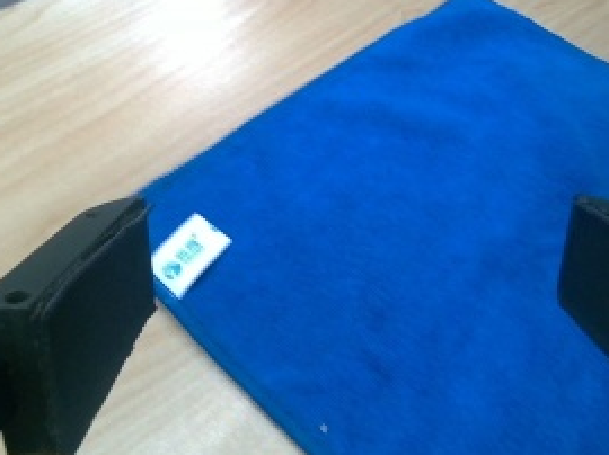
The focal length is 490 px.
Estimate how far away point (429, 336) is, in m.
0.199
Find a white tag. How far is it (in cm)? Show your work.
Location: (197, 242)
Endpoints: (162, 281), (210, 226)
Span in pixels = √((210 − 162)² + (281 − 226)²) = 73 px
Real span ≈ 3.2 cm
Distance = focal length × real span ÷ span in pixels = 490 × 3.2 ÷ 73 = 21.5 cm
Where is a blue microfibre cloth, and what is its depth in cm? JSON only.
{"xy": [373, 309], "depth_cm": 20.5}
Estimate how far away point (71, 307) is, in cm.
6.6
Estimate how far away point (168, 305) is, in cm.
20.0
